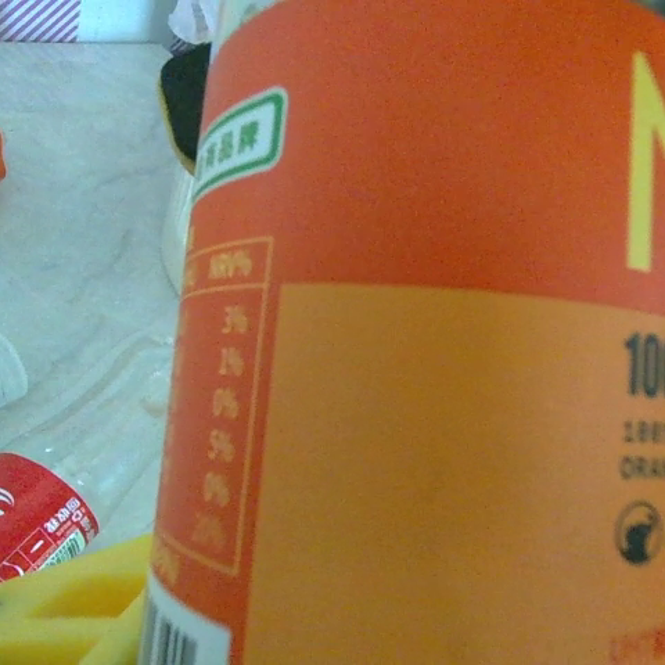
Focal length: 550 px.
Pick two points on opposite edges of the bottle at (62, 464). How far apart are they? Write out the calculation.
Real size ≈ 6.9 cm
Edges: (33, 428), (106, 519)
Apparent size = sqrt((106 - 33)^2 + (519 - 428)^2) = 117 px
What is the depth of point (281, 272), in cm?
4.5
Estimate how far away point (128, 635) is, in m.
0.056
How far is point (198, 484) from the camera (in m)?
0.049
